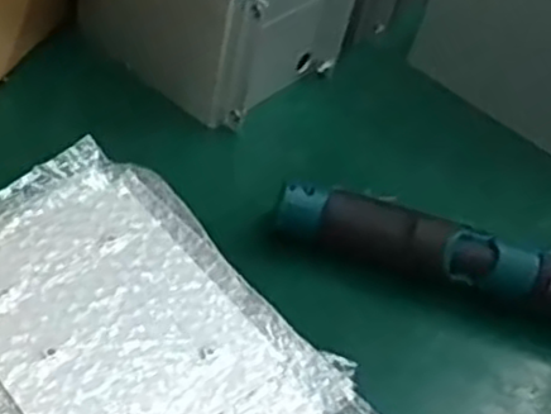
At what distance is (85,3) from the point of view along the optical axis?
609 millimetres

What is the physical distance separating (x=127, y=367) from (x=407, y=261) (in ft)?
0.591

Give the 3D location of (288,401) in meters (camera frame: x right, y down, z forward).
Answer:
(0.006, 0.097, 0.421)

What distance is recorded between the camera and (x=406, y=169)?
2.031ft

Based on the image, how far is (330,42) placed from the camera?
644mm

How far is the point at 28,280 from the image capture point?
0.438m

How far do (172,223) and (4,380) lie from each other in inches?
5.31

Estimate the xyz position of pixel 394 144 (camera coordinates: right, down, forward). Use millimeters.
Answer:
(83, -43, 623)

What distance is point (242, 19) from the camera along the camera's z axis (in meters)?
0.533

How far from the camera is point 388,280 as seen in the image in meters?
0.503

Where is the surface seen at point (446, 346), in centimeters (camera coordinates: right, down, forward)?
(9.6, 7.9, 49.2)

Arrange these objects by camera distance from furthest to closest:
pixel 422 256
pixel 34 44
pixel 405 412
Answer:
pixel 34 44
pixel 422 256
pixel 405 412

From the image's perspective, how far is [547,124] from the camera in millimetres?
644

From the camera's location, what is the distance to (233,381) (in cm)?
42.2

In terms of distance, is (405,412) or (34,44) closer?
(405,412)

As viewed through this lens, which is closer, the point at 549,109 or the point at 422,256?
the point at 422,256

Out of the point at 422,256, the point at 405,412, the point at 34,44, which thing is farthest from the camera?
the point at 34,44

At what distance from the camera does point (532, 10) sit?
60.0 cm

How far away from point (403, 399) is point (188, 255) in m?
0.139

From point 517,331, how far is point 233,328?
170 mm

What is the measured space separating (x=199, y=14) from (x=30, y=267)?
0.660ft

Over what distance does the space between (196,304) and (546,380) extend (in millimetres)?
199
